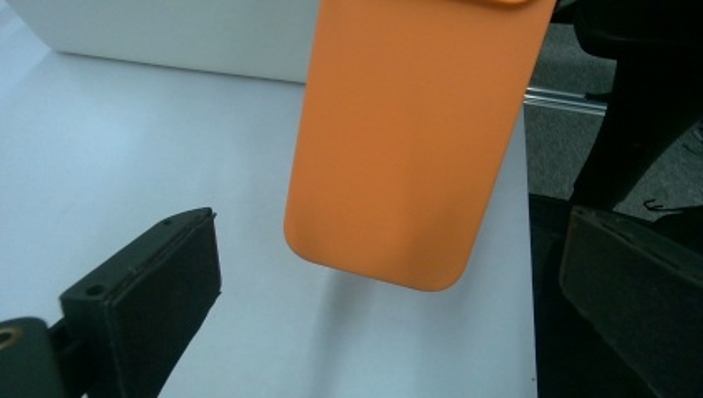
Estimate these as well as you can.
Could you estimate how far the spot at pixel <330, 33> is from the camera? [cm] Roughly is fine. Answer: Around 12cm
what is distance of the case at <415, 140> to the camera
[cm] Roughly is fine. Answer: Around 12cm
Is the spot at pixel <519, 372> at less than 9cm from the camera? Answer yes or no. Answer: No
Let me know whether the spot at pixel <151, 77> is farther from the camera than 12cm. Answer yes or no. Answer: Yes
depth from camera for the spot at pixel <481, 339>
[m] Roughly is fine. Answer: Around 0.18m
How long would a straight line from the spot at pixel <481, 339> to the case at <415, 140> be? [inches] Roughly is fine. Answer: Around 5in
